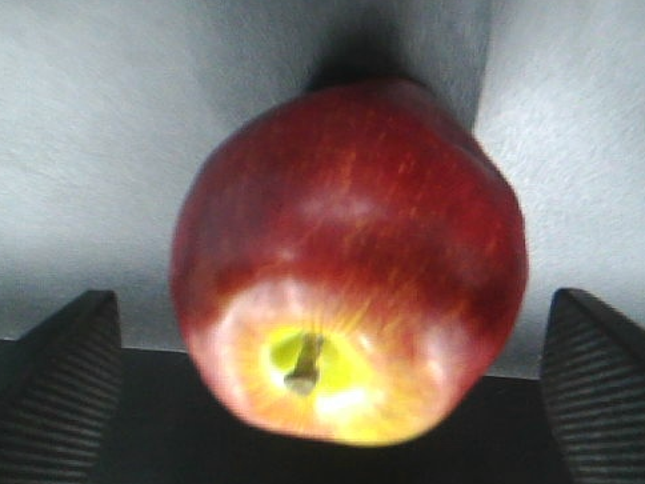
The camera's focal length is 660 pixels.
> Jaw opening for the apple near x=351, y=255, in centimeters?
~7.3 cm
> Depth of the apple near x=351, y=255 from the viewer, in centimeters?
~11.5 cm
